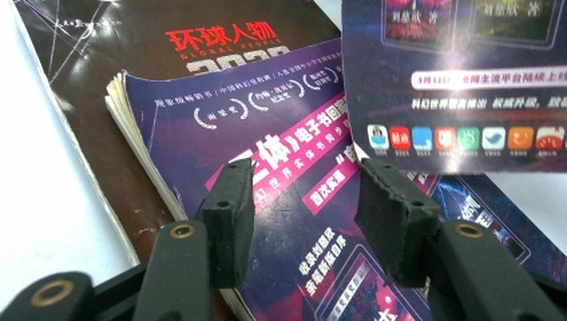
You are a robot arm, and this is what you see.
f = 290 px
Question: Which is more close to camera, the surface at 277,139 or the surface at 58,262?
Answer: surface at 58,262

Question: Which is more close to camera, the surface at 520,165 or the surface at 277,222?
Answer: surface at 277,222

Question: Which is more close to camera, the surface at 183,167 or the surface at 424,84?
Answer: surface at 183,167

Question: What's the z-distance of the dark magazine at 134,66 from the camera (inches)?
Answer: 6.1

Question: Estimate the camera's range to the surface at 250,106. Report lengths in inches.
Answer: 6.2

